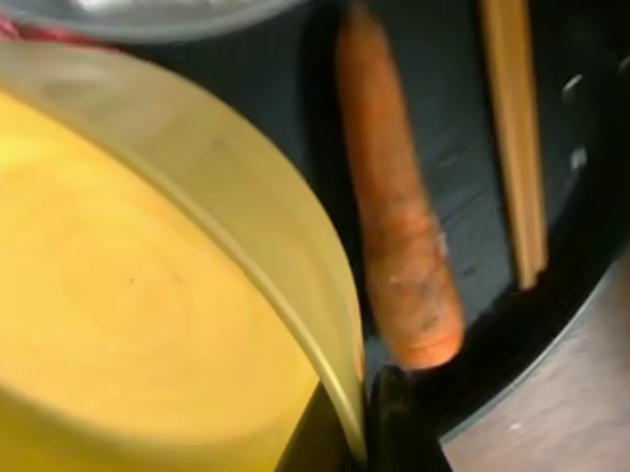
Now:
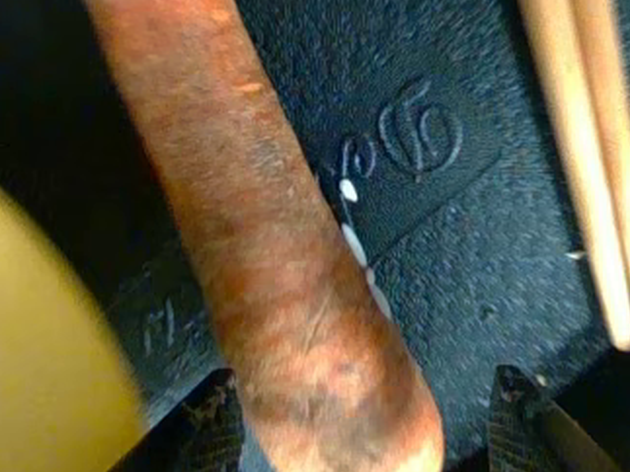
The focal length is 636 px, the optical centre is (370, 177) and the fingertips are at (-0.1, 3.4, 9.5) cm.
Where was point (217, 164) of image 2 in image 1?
[399, 172]
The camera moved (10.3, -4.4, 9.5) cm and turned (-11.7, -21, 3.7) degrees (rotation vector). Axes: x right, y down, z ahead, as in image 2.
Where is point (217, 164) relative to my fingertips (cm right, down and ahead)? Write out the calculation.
In image 1: (399, 172)
Lens distortion: small
Without the rotation = (399, 172) rotated by (11.7, 21, -3.7) degrees = (648, 22)
Parallax in x = 648 − 217 = 431 px
Pixels from centre = 648 − 370 = 278 px
Depth = (focal length × move right − pixels from centre × move ahead) / parallax = (636 × 10.3 − 278 × 9.5) / 431 = (6550.8 − 2641) / 431 = 3909.8 / 431 = 9.1 cm
Right of the camera = (x − centre x) × depth / focal length = (217 − 370) × 9.1 / 636 = -2.2 cm
Down from the camera = (y − centre y) × depth / focal length = (164 − 177) × 9.1 / 636 = -0.2 cm
Offset = (right, down, depth) − fingertips = (-2.2, -0.2, 9.1) − (-0.1, 3.4, 9.5) = (-2.1, -3.6, -0.4) cm
Between the fingers? no
